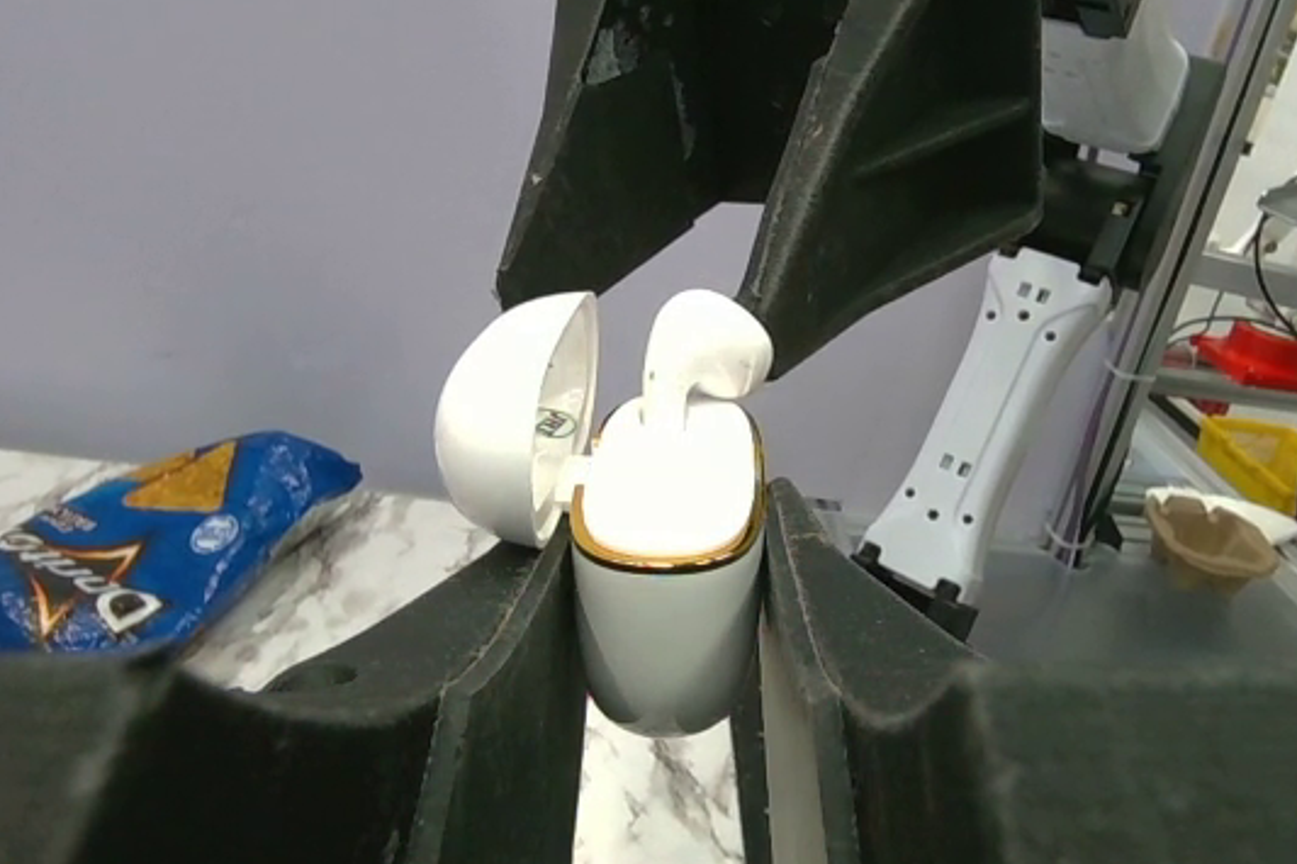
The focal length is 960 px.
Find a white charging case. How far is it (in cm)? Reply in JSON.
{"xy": [665, 514], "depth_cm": 10.9}
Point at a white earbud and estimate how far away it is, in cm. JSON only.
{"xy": [706, 346], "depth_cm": 13.9}
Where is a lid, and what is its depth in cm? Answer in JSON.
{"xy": [512, 417], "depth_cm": 10.5}
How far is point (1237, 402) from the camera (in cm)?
132.3
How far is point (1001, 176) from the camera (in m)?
0.186
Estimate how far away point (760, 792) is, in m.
0.562
